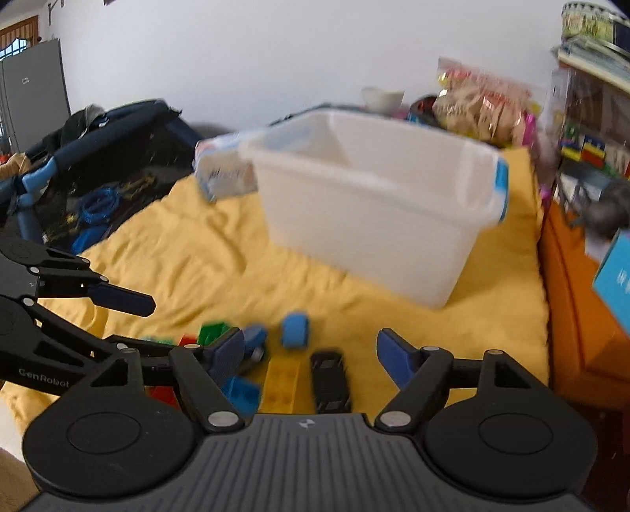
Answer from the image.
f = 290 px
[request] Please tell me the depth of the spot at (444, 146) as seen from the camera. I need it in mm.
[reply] Maybe 325 millimeters.
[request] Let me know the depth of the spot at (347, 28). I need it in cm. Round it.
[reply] 60 centimeters, roughly.
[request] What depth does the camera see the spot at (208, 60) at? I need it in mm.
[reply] 829 millimeters.
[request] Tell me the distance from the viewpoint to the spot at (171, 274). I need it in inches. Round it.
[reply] It's 13 inches away.
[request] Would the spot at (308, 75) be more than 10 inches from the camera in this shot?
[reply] Yes.
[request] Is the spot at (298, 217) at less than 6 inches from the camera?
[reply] No.
